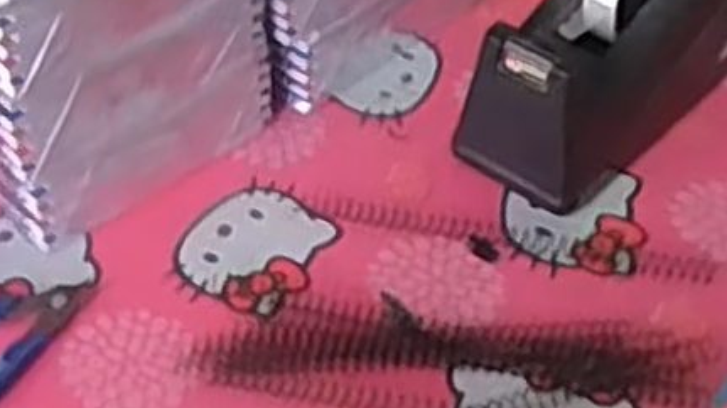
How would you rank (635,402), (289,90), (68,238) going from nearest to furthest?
1. (635,402)
2. (68,238)
3. (289,90)

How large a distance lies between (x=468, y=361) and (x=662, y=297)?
4.13 inches

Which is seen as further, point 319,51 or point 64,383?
point 319,51

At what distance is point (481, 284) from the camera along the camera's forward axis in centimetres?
64.0

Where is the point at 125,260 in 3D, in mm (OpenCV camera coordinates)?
(-123, 29, 650)

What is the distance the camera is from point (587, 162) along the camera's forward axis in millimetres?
671

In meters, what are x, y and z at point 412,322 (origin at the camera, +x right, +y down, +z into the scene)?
(0.023, 0.057, 0.620)

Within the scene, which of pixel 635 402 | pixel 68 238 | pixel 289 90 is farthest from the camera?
pixel 289 90

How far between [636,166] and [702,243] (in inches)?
2.39

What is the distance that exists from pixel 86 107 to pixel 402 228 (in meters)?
0.177

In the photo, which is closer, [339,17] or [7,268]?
[7,268]

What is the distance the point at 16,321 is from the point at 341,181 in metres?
0.192

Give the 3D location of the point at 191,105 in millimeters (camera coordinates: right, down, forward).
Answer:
(-92, -53, 667)

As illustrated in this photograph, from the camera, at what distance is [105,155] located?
0.643 meters

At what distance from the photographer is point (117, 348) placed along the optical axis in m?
0.607

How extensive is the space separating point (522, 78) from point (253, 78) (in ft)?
0.493

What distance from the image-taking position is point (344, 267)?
0.649 metres

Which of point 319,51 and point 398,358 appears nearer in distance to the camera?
point 398,358

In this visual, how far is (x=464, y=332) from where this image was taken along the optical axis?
61.5 centimetres

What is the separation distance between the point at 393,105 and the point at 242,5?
0.131 metres

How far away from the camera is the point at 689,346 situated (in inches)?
23.95

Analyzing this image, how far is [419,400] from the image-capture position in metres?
0.588

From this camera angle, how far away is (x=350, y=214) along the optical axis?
2.215ft
